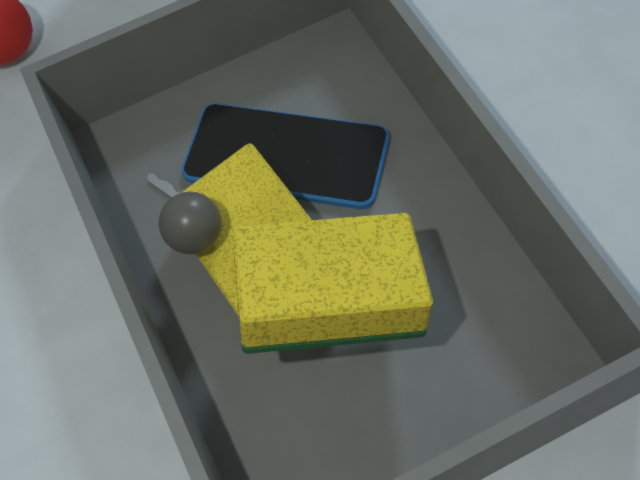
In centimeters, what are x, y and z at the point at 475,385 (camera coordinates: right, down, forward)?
(9.7, 9.1, 53.7)

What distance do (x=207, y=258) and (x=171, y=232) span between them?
3.7 centimetres

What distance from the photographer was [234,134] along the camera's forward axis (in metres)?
0.637

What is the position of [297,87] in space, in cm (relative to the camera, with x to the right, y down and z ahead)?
(-1.7, -11.8, 66.3)

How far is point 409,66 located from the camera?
0.624m

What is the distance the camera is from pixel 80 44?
60.9cm

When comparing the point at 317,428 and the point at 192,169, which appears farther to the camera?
the point at 192,169

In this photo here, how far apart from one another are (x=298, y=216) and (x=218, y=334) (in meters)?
0.096

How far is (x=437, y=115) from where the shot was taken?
0.616 m

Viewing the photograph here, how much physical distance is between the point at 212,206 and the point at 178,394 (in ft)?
0.382

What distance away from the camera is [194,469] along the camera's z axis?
456 mm

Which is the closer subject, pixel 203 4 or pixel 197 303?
pixel 197 303

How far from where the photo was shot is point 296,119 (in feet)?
2.094

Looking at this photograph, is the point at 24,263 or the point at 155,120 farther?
the point at 155,120

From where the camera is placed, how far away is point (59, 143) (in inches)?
22.39

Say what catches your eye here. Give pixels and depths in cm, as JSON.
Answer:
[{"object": "ball", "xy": [190, 223], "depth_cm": 52.4}, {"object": "sponge", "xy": [329, 283], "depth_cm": 48.0}]

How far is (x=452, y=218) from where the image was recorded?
0.595 meters

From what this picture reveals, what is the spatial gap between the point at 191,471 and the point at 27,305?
0.211 metres
